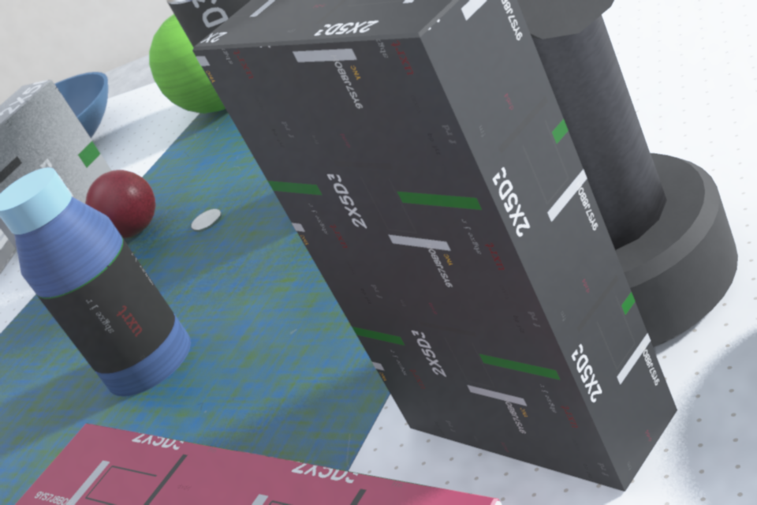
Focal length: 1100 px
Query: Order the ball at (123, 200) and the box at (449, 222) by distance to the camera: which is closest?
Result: box
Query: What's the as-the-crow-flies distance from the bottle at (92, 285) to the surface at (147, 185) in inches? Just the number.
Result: 6.7
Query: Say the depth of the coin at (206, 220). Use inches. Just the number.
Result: 24.2
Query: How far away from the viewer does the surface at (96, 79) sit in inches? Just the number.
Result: 32.7
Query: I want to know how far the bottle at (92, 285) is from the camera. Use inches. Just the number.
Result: 18.7
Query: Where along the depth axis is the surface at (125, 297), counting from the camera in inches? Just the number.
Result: 19.1
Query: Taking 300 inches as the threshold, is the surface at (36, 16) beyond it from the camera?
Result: No
